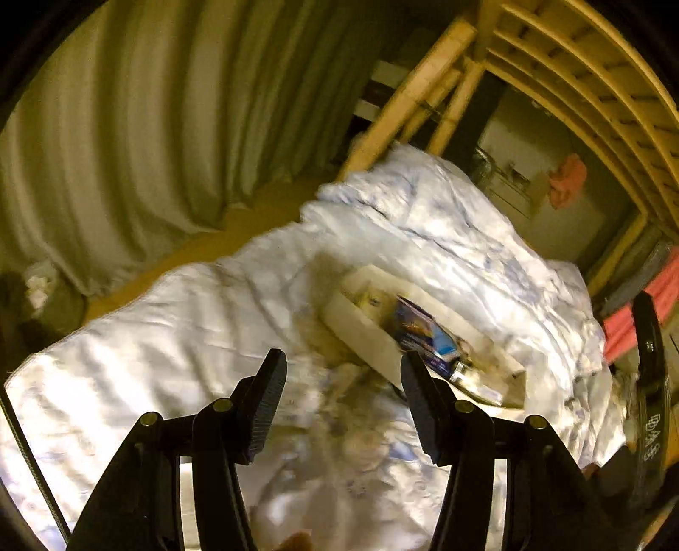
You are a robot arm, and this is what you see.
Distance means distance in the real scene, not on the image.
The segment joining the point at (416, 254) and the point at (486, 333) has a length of 23.3cm.
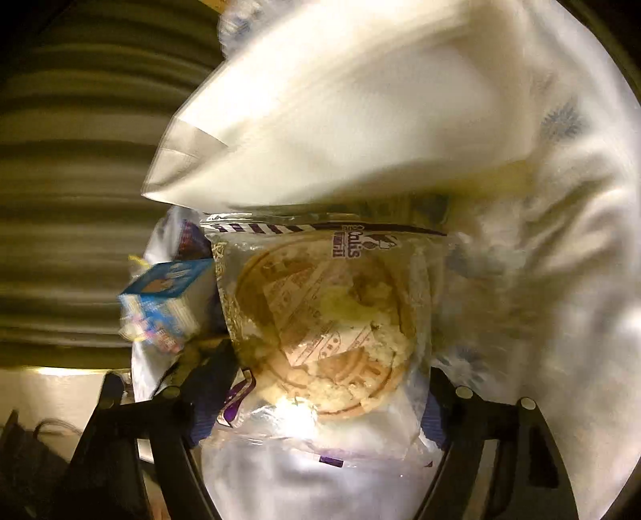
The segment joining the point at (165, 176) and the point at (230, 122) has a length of 6.3cm.
